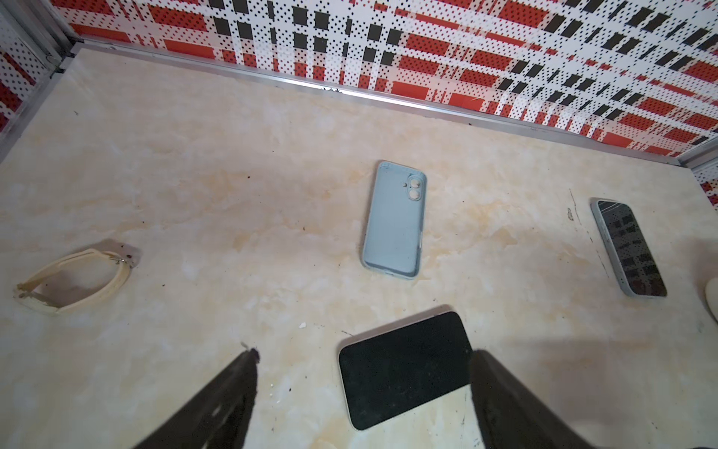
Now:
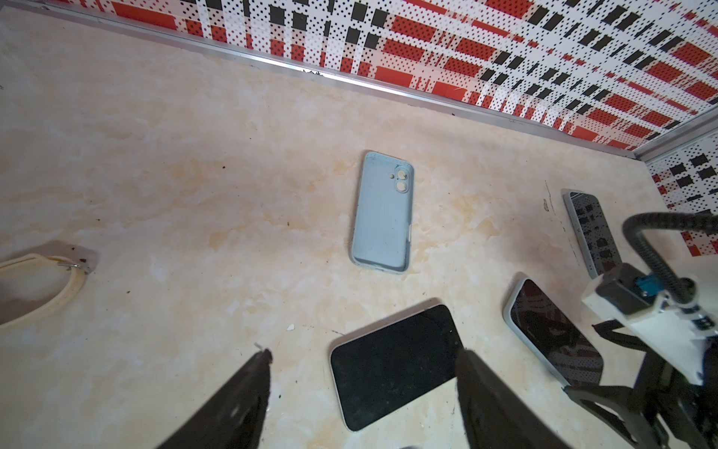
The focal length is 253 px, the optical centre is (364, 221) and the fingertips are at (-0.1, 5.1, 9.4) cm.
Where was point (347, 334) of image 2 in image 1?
[356, 335]
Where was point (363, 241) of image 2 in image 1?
[374, 247]
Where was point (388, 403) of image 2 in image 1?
[395, 406]
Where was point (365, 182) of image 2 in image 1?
[378, 190]
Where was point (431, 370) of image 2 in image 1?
[440, 377]
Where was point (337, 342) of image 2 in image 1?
[345, 342]
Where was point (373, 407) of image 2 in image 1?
[379, 408]
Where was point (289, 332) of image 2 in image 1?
[301, 329]
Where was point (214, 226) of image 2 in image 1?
[237, 230]
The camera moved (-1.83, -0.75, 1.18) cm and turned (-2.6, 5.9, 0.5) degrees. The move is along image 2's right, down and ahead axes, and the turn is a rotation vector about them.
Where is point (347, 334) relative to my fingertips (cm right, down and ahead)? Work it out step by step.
In image 1: (356, 335)
Lens distortion: small
With the camera's turn undone = (356, 335) rotated by (2.6, -5.9, -0.5) degrees = (331, 323)
Parallax in x = 331 - 347 = -16 px
Pixels from centre = 331 - 364 = -33 px
Depth = (focal length * move right - pixels from centre * move ahead) / parallax = (253 * (-1.83) - (-33) * 1.18) / (-16) = (-462.99 - (-38.94)) / (-16) = -424.05 / (-16) = 26.5 cm
Right of the camera ~ -1.8 cm
Down from the camera ~ 11.0 cm
Offset = (right, down, depth) - fingertips = (-1.8, 11.0, 26.5) - (-0.1, 5.1, 9.4) = (-1.7, 5.9, 17.1) cm
Is that point where the fingertips would close? no
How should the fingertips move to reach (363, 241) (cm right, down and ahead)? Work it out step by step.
In image 1: (374, 247)
Lens distortion: small
With the camera's turn undone = (374, 247) rotated by (2.6, -5.9, -0.5) degrees = (348, 235)
Parallax in x = 348 - 363 = -15 px
Pixels from centre = 348 - 364 = -16 px
Depth = (focal length * move right - pixels from centre * move ahead) / parallax = (253 * (-1.83) - (-16) * 1.18) / (-15) = (-462.99 - (-18.88)) / (-15) = -444.11 / (-15) = 29.6 cm
Right of the camera = (x - centre x) * depth / focal length = (363 - 364) * 29.6 / 253 = -0.1 cm
Down from the camera = (y - centre y) * depth / focal length = (241 - 221) * 29.6 / 253 = 2.3 cm
Offset = (right, down, depth) - fingertips = (-0.1, 2.3, 29.6) - (-0.1, 5.1, 9.4) = (0.0, -2.8, 20.2) cm
Is that point where the fingertips would close? no
